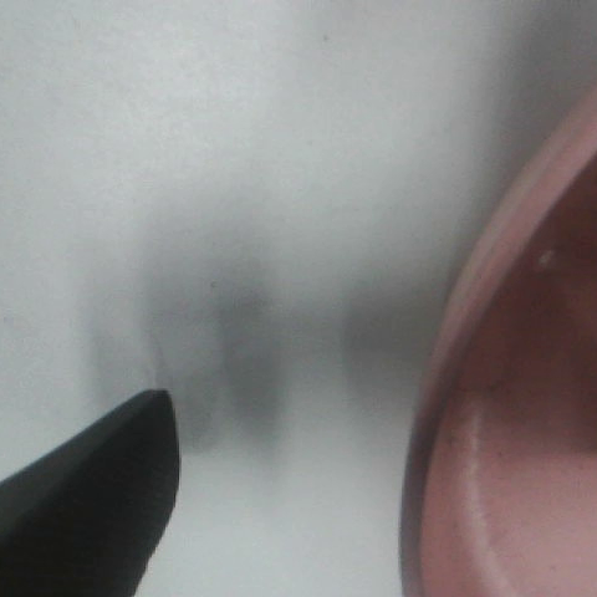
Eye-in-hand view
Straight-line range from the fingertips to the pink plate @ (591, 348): 4 cm.
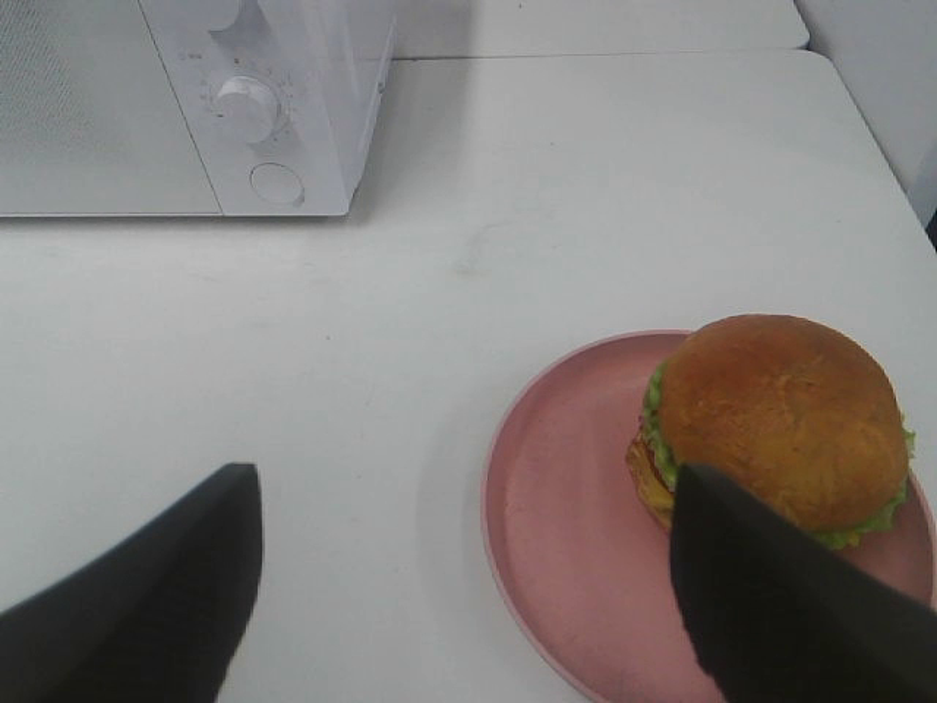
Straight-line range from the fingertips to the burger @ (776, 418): 21 cm.
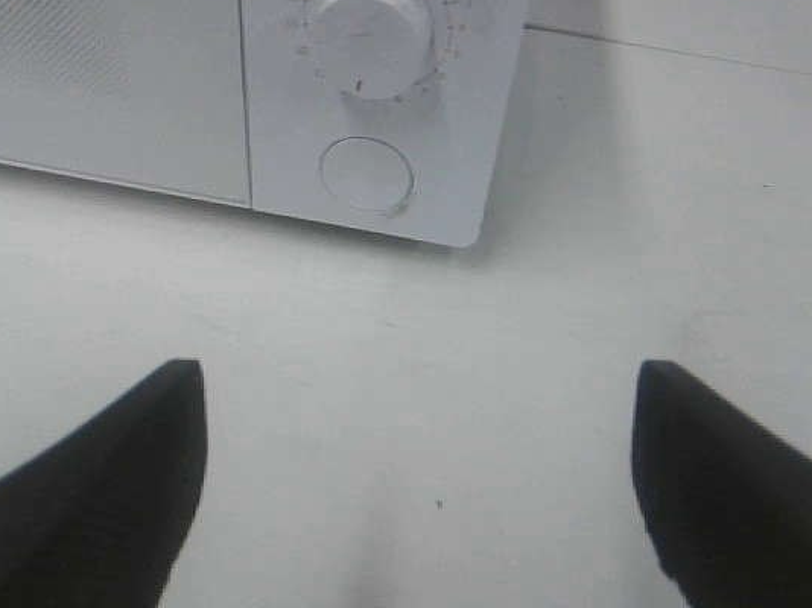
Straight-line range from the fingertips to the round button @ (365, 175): 18 cm.
